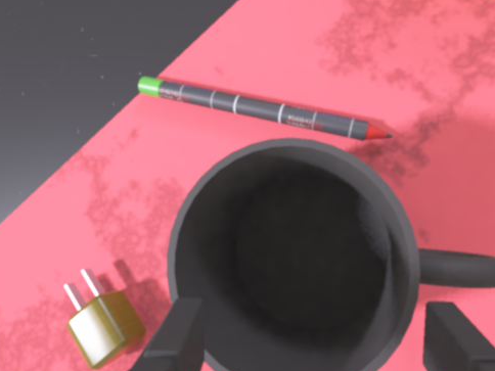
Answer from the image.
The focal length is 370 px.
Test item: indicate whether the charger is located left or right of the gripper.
left

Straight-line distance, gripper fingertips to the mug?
around 3.3 inches

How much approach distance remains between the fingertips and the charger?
around 2.8 inches

